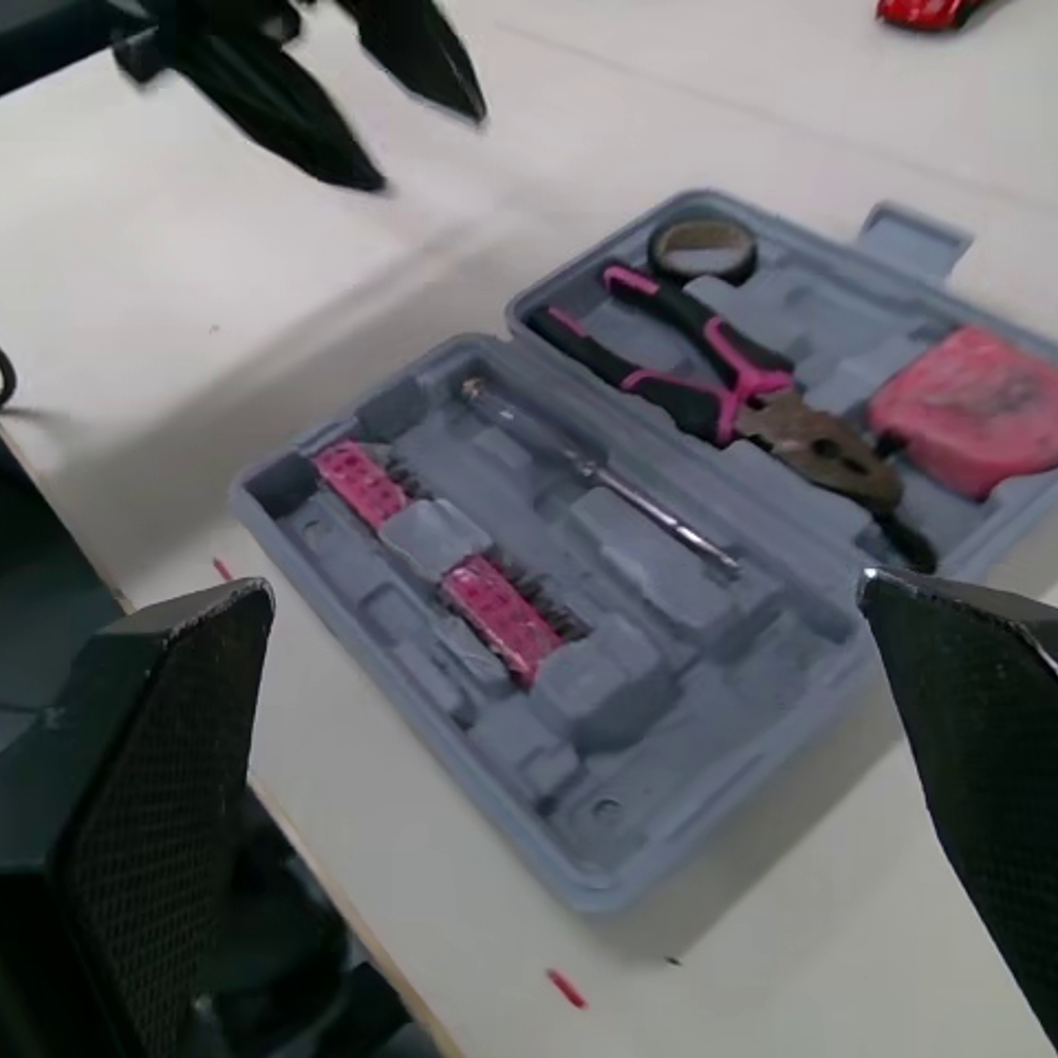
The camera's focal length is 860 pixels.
Is the strip of image to the left of the pink tape measure wider than the strip to its right? -> yes
Sorting detections by x ascending, would the pink tape measure come before or after an object sitting exactly at the image centre? -> after
